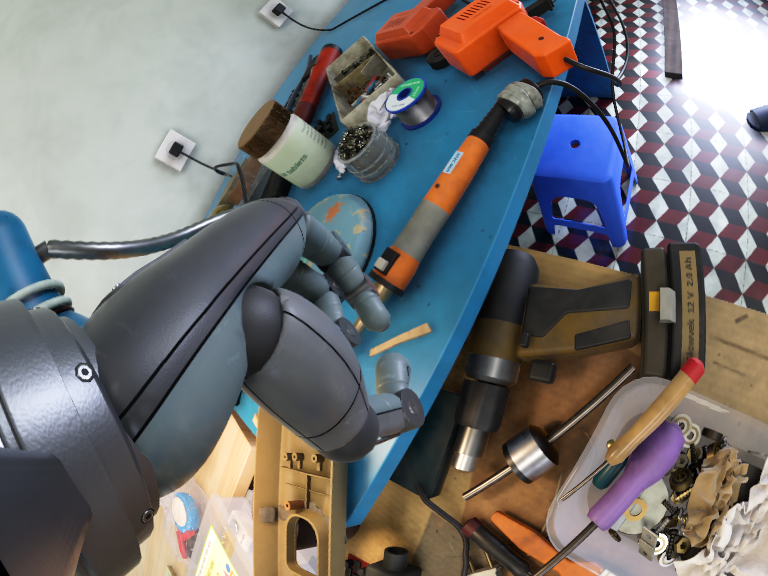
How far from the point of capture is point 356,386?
4.06 inches

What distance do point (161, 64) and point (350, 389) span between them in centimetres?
97.3

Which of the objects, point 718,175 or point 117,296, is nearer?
point 117,296

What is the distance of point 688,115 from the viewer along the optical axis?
2.337ft

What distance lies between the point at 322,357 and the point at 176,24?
3.359 ft

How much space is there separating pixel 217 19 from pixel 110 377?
3.473ft

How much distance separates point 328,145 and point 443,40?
0.667ft

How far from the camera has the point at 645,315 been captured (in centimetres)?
18.7

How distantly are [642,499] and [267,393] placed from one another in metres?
0.258

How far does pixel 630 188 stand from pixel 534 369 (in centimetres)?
83.9

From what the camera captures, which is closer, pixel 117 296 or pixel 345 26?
pixel 117 296

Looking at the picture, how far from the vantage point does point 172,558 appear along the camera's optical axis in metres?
0.452

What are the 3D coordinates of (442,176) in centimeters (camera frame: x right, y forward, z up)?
(4.6, 25.4, 8.7)

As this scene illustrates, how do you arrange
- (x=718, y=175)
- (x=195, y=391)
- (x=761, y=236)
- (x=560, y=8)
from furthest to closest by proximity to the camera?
1. (x=718, y=175)
2. (x=761, y=236)
3. (x=560, y=8)
4. (x=195, y=391)

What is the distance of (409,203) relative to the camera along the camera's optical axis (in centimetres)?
30.9

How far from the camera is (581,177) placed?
669 millimetres

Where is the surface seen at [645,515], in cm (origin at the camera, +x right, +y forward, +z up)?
(18.7, 15.3, -16.3)

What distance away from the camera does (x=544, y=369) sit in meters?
0.240

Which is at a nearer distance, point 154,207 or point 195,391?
point 195,391

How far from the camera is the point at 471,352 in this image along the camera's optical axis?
271 millimetres

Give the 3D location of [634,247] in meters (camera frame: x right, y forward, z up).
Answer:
(0.708, 0.775, 0.115)

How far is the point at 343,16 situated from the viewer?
789mm

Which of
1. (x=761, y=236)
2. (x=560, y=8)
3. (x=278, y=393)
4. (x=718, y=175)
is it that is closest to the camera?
(x=278, y=393)
